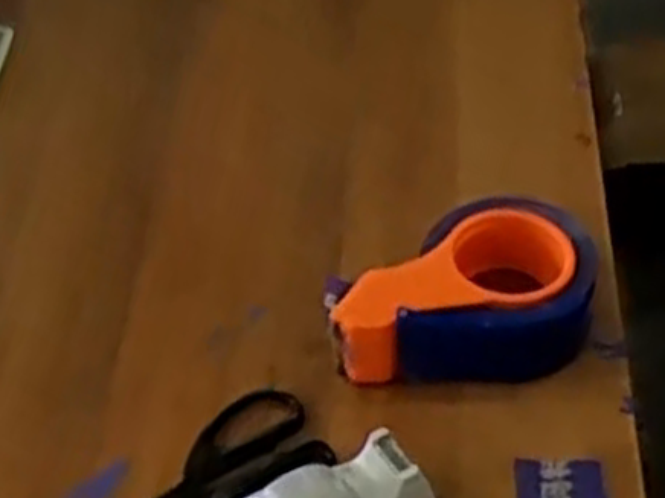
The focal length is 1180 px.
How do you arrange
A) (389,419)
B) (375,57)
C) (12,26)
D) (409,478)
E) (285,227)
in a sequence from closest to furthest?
(409,478) < (389,419) < (285,227) < (375,57) < (12,26)

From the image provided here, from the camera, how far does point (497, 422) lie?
2.281ft

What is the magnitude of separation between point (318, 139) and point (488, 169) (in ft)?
0.419

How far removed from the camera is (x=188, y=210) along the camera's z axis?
2.734 feet

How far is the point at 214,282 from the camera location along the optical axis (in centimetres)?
79.0

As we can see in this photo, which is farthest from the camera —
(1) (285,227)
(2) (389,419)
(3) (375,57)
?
(3) (375,57)

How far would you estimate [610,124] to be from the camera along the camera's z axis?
186.4 centimetres

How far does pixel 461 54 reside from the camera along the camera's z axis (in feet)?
3.110

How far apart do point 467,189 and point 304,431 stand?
9.80 inches

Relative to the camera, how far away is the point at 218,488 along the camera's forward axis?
67.8 cm

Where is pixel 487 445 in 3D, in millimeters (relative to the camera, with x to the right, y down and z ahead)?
(91, 116, 688)

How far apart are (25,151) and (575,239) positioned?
0.433 meters

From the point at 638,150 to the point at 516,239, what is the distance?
121.9cm

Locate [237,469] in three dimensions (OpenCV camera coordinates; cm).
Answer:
(-5.5, 12.9, 68.6)

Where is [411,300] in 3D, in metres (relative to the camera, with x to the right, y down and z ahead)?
(0.046, 0.030, 0.687)

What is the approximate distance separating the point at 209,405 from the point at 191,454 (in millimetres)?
36

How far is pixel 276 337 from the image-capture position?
2.476 ft

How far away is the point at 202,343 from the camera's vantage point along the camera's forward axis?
75.8 centimetres

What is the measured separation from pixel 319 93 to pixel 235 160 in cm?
8.2

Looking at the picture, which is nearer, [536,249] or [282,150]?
[536,249]

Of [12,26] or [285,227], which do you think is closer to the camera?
[285,227]

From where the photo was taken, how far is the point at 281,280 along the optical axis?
778mm

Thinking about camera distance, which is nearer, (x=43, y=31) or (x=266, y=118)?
(x=266, y=118)
